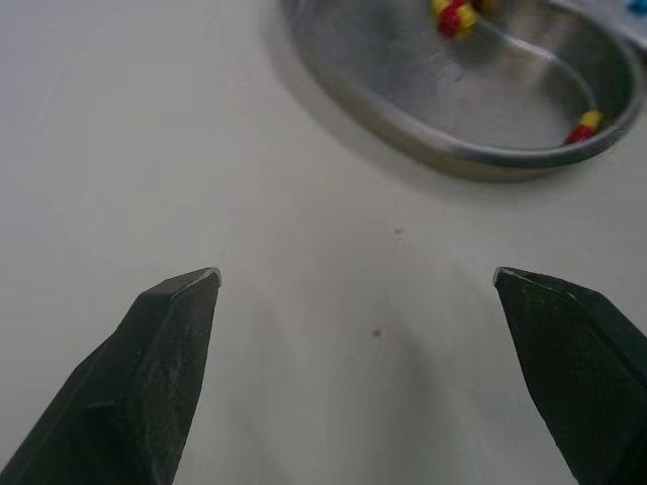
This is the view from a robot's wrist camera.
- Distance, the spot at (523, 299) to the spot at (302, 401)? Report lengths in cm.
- Approximately 6.4 centimeters.
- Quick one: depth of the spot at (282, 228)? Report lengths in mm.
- Approximately 136 millimeters.
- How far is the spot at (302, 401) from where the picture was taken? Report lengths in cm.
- Approximately 11.1 centimeters.
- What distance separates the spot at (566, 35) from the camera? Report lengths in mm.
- Approximately 185 millimeters.
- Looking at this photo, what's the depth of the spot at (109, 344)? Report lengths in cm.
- Approximately 6.3 centimeters.
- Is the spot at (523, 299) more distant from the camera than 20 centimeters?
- No.
